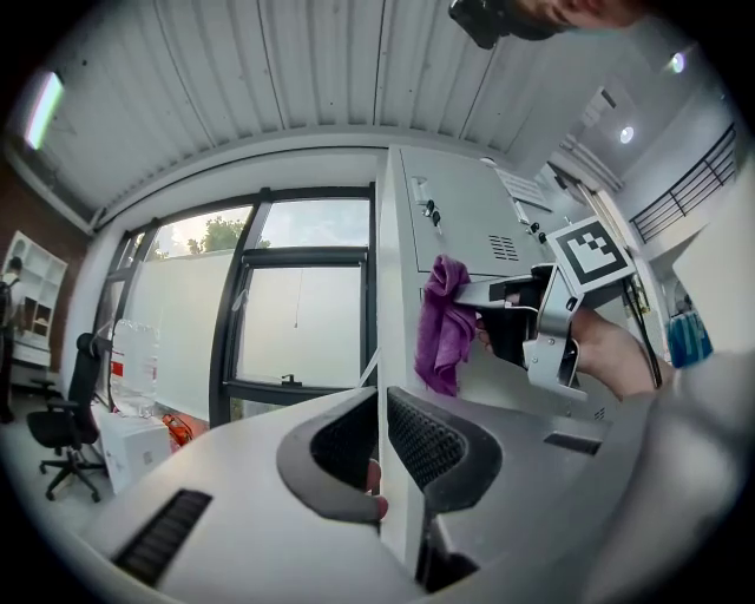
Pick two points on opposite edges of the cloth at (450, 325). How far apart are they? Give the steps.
True size ~ 6.9 cm
Edge pixels: (419, 322), (476, 329)
Size in pixels = sqrt((476 - 419)**2 + (329 - 322)**2) = 57 px
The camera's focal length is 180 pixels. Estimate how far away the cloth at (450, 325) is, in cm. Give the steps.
Distance = focal length * true size / size in pixels = 180 * 6.9 / 57 = 21.8 cm
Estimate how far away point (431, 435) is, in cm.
6.7
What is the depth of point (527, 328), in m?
0.162
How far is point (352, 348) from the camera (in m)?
0.927
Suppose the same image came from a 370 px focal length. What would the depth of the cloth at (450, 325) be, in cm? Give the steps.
Distance = focal length * true size / size in pixels = 370 * 6.9 / 57 = 44.8 cm
